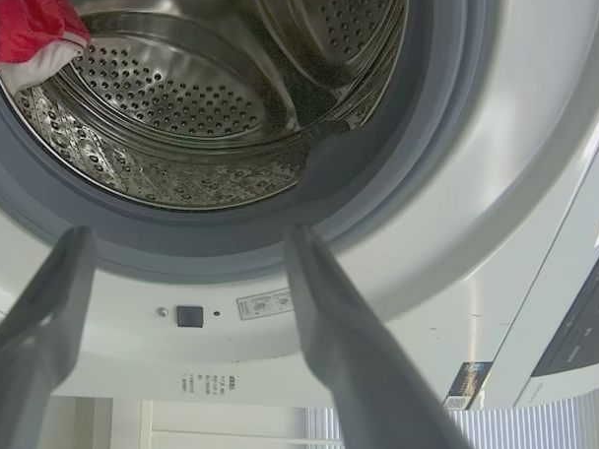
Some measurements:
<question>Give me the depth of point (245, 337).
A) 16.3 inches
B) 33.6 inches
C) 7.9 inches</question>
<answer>A</answer>
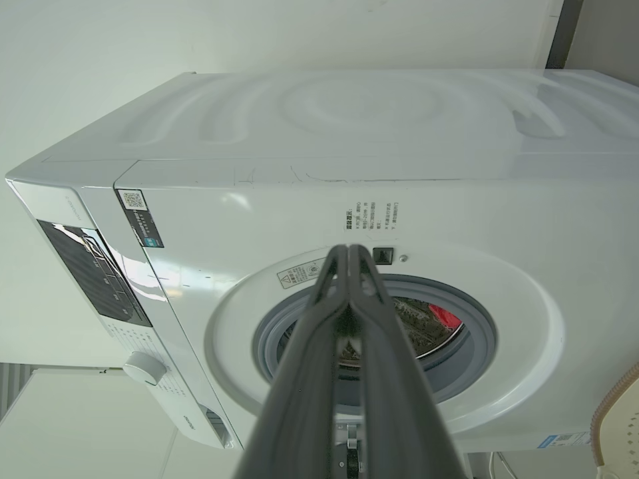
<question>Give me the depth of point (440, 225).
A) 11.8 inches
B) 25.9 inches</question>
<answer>A</answer>
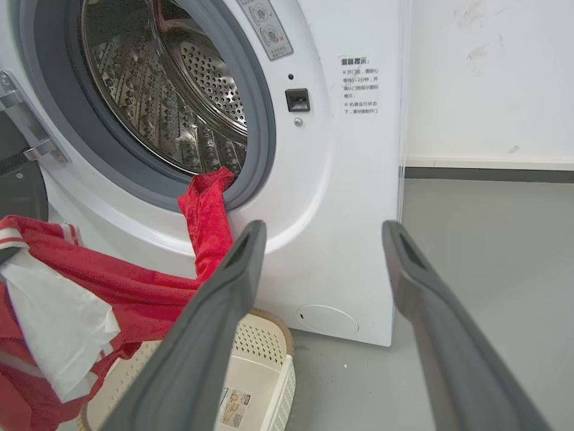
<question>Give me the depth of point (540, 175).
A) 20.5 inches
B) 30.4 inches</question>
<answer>B</answer>
